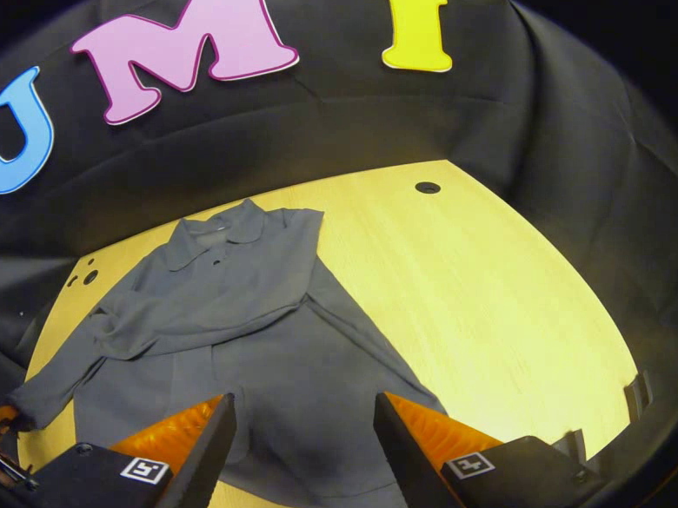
Find the depth of the point at (x=250, y=463). Give it in m. Answer: 0.195 metres, roughly.
Find the depth of the point at (x=302, y=184). Give it in m. Answer: 0.646 metres, roughly.
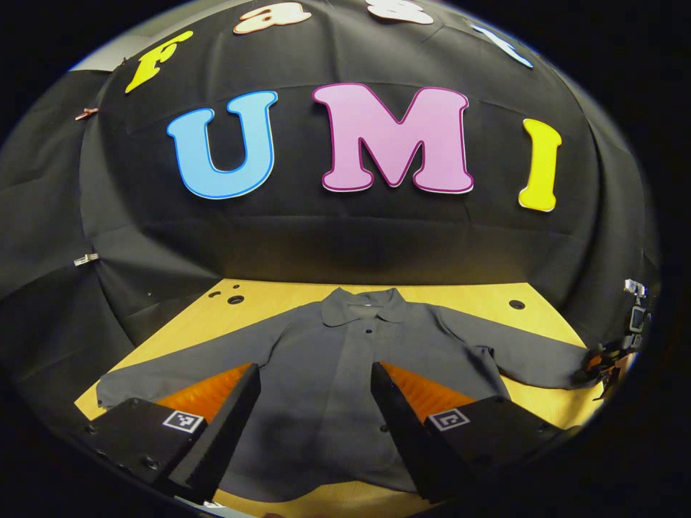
Find the depth of the point at (x=434, y=110). Give it in m. Answer: 0.380 metres, roughly.
Find the depth of the point at (x=273, y=283). Give it in m. Answer: 0.726 metres, roughly.
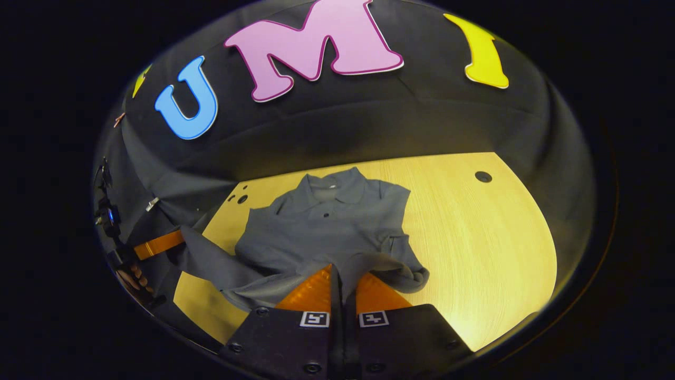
Find the depth of the point at (x=285, y=229). Give it in m. Answer: 0.398 metres, roughly.
Find the depth of the point at (x=348, y=130). Give it in m. Answer: 0.425 metres, roughly.
